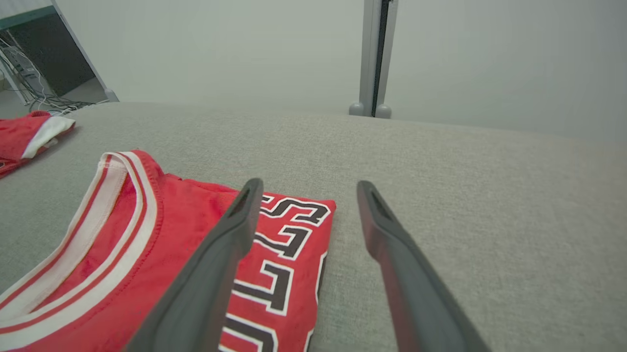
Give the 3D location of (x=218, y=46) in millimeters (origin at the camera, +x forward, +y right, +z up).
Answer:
(641, -250, 345)

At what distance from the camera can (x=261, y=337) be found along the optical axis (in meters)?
0.122

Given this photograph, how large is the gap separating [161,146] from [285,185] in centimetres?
19.7

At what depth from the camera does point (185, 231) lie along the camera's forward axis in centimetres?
18.0

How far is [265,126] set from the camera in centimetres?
34.6

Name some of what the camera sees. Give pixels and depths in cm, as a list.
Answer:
- lettering (281, 244): 16.0 cm

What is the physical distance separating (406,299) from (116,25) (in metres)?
1.006

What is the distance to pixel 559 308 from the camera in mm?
144

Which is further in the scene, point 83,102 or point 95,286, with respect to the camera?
point 83,102

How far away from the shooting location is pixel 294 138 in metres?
0.311

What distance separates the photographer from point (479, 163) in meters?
0.253

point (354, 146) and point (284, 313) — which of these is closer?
point (284, 313)

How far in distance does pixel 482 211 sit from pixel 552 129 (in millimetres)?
520

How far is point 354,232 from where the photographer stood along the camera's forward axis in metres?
0.195

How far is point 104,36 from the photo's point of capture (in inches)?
29.04

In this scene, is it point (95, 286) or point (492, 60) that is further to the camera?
point (492, 60)

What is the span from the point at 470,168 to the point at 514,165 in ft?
0.160

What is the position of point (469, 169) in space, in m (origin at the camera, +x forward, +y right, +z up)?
(0.246, 0.165, 0.004)
